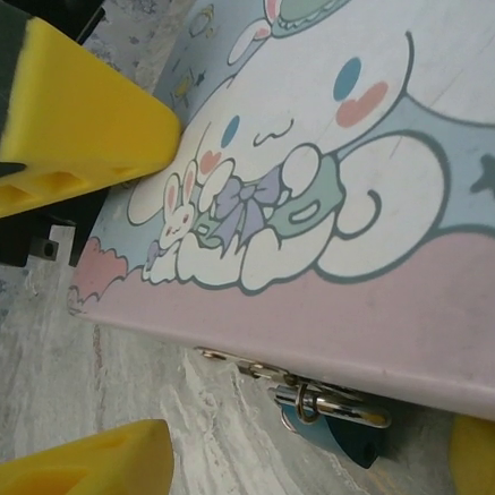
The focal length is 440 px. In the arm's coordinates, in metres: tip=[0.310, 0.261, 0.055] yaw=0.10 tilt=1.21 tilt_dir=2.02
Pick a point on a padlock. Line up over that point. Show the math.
Padlock: pixel (332, 435)
Going straight down, the gripper lands at: (411, 466)
Offset right in the picture ≈ -0.008 m
Offset up in the picture ≈ 0.005 m
Picture right, in the arm's axes = (cos(yaw), sin(yaw)) = (cos(0.10), sin(0.10)) = (0.995, 0.100)
Picture up, in the arm's axes = (-sin(yaw), cos(yaw)) = (-0.100, 0.995)
Move = offset right · picture right + offset up · picture up = -0.008 · (0.995, 0.100) + 0.005 · (-0.100, 0.995) = (-0.008, 0.004) m
Target = tip + move = (0.310, 0.261) + (-0.008, 0.004) = (0.302, 0.265) m
Length of the move = √((-0.008)² + 0.004²) = 0.009 m
Lined up before the move (within 0.02 m)? 0.009 < 0.02, so yes
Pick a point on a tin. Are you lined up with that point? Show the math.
Tin: pixel (452, 167)
Going straight down, the gripper lands at: (411, 466)
Offset right in the picture ≈ 0.055 m
Offset up in the picture ≈ 0.011 m
Picture right, in the arm's axes = (cos(yaw), sin(yaw)) = (cos(0.10), sin(0.10)) = (0.995, 0.100)
Picture up, in the arm's axes = (-sin(yaw), cos(yaw)) = (-0.100, 0.995)
Move = offset right · picture right + offset up · picture up = 0.055 · (0.995, 0.100) + 0.011 · (-0.100, 0.995) = (0.054, 0.016) m
Target = tip + move = (0.310, 0.261) + (0.054, 0.016) = (0.364, 0.277) m
Length of the move = √(0.054² + 0.016²) = 0.056 m
Lined up (within 0.02 m)? 0.056 ≥ 0.02, so no
